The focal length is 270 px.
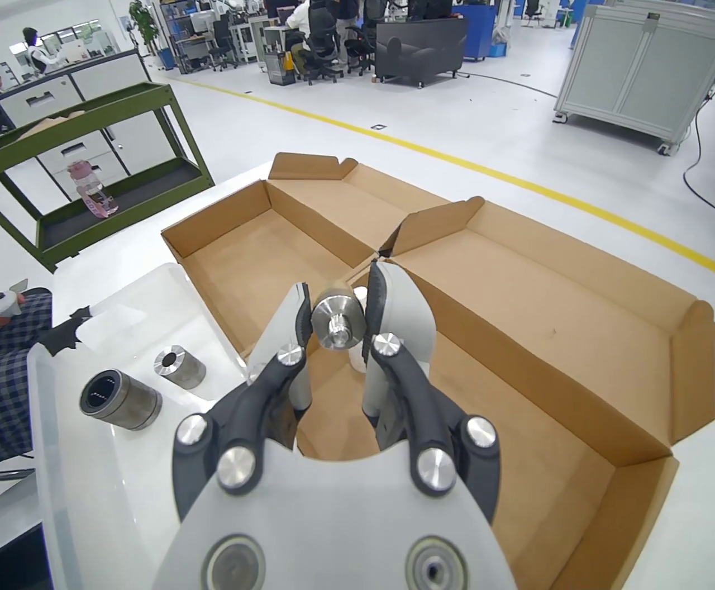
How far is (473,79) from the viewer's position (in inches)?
117.49

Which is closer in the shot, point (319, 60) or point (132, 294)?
point (132, 294)

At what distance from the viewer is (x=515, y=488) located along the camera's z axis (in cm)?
23.0

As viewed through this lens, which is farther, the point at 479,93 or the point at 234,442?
the point at 479,93

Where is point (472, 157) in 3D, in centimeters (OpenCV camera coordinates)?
(87.2, -87.5, 181.3)

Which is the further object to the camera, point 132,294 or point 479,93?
point 479,93

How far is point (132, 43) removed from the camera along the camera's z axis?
4441 millimetres

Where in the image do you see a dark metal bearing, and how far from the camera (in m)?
(119, 395), 0.270 m

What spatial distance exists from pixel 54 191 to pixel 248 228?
2.89m

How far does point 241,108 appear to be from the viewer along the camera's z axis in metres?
3.09

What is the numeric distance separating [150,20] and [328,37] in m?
3.72

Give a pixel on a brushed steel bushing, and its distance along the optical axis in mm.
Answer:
(177, 367), 303 mm

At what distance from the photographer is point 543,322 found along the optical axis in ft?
0.92

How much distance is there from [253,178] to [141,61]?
4.807 feet

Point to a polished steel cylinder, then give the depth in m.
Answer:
[334,323], 0.110 m

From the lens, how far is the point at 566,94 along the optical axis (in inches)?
73.84

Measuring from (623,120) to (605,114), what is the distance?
0.431 feet

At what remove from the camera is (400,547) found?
0.05 meters

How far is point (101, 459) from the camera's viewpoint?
28.8 centimetres

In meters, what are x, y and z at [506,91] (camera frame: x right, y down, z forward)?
(1.666, -1.988, 2.628)
